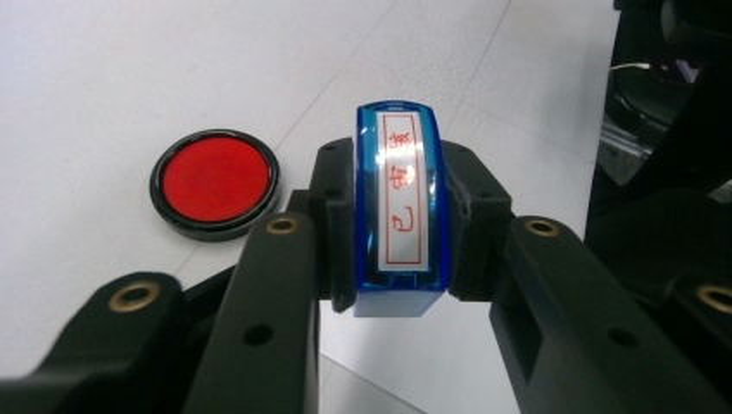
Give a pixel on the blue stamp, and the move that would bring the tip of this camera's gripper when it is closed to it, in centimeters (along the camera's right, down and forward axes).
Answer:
[399, 211], offset (0.4, 0.6, -1.5)

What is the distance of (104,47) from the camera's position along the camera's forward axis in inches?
10.18

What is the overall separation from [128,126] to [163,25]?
10.1 centimetres

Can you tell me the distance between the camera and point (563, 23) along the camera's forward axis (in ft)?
1.168

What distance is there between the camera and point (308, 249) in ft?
0.236

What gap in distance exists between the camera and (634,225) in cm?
28.1

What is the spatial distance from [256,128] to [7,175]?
5.28 inches

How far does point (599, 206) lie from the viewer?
0.311m

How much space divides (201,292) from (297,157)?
0.170 metres

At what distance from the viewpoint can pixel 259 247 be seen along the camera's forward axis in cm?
7.2

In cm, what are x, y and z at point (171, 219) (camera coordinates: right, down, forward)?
(-9.9, 0.6, 19.1)

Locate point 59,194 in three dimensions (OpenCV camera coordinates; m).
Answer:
(-0.166, -0.007, 0.201)

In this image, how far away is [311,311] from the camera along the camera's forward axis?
5.8cm

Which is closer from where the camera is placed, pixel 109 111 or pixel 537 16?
pixel 109 111

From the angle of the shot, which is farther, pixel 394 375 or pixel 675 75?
pixel 675 75

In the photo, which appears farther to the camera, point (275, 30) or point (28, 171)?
point (275, 30)

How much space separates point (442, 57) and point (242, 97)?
0.533 feet

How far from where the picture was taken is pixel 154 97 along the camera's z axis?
0.243 meters
